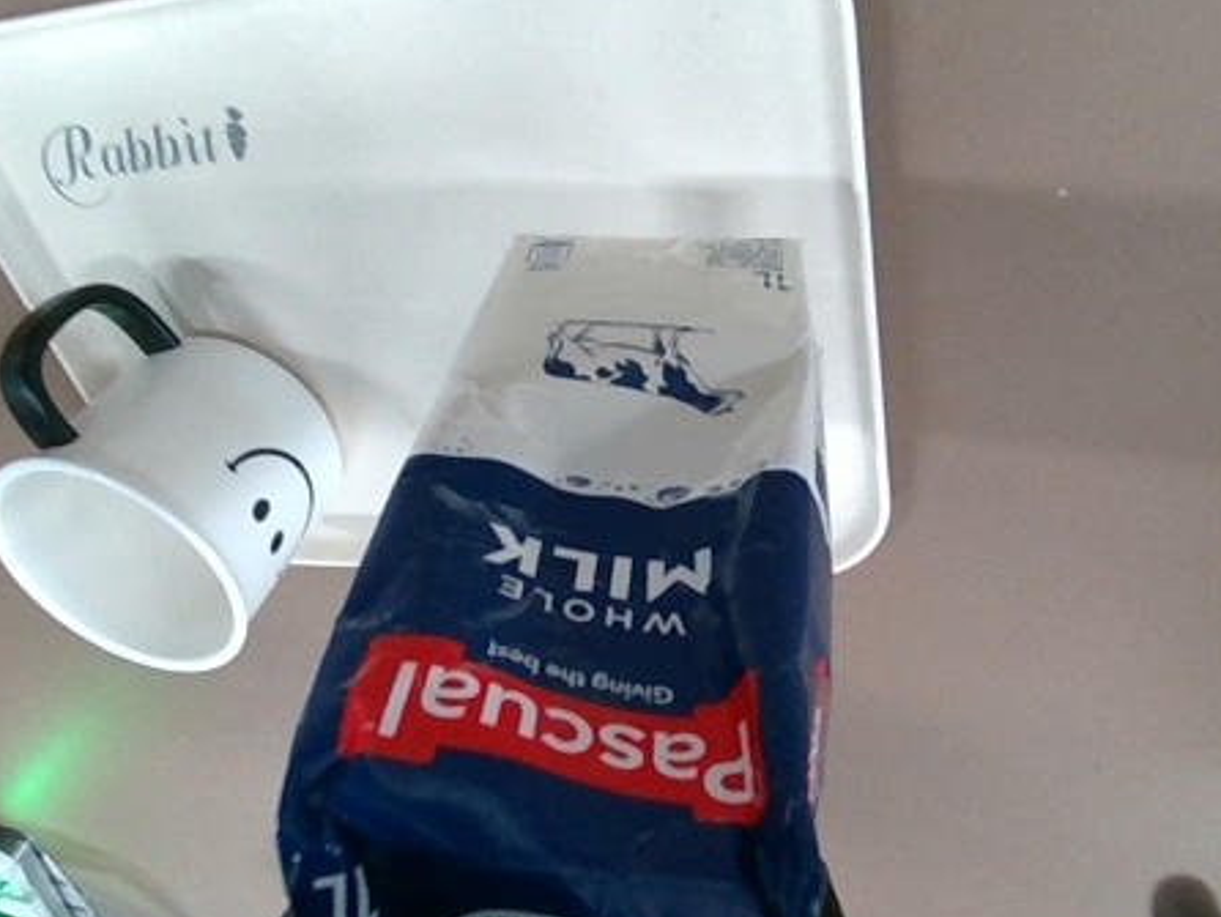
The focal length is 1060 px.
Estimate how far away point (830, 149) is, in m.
0.288
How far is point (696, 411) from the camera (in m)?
0.199
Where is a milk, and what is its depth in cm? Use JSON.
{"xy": [579, 677], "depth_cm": 13.8}
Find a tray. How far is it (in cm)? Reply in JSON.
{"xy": [442, 102], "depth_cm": 30.9}
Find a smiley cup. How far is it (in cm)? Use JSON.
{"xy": [195, 499], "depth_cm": 33.4}
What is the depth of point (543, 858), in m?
0.116
